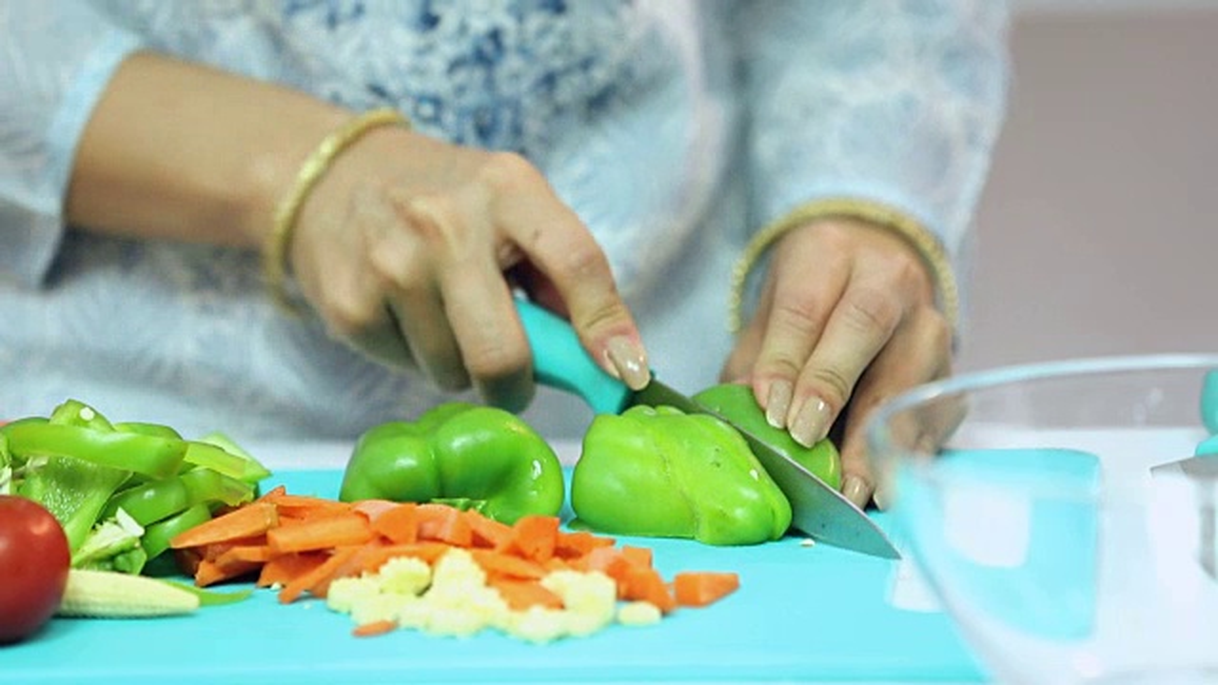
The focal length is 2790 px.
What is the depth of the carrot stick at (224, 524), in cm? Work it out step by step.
Opposite edges: (170, 546), (278, 512)
Physical size ~ 3.7 cm
Size in the image = sqrt((278 - 170)**2 + (546 - 512)**2) = 113 px
Depth = focal length * physical size / size in the image = 2790 * 3.7 / 113 = 91.4 cm
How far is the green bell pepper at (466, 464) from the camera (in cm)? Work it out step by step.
Opposite edges: (351, 454), (564, 482)
Physical size ~ 7.7 cm
Size in the image = sqrt((564 - 351)**2 + (482 - 454)**2) = 215 px
Depth = focal length * physical size / size in the image = 2790 * 7.7 / 215 = 99.9 cm
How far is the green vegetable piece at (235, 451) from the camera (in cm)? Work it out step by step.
Opposite edges: (209, 434), (262, 480)
Physical size ~ 2.5 cm
Size in the image = sqrt((262 - 209)**2 + (480 - 434)**2) = 70 px
Depth = focal length * physical size / size in the image = 2790 * 2.5 / 70 = 99.6 cm
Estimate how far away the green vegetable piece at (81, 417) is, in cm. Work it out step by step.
Opposite edges: (49, 417), (113, 427)
Physical size ~ 2.2 cm
Size in the image = sqrt((113 - 49)**2 + (427 - 417)**2) = 65 px
Depth = focal length * physical size / size in the image = 2790 * 2.2 / 65 = 94.4 cm
